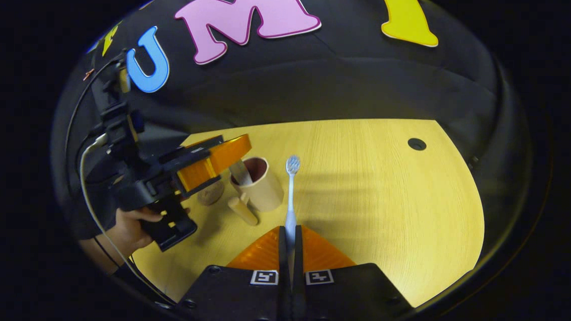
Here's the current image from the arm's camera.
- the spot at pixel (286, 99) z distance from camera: 458 millimeters
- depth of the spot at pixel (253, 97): 470 millimeters
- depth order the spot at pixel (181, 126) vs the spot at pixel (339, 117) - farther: The spot at pixel (181, 126)
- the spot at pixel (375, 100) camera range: 384 millimeters
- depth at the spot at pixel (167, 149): 780 millimeters
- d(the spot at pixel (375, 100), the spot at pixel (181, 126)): 830 millimeters
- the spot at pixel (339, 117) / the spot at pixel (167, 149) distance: 932 millimeters
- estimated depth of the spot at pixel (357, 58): 286 millimeters
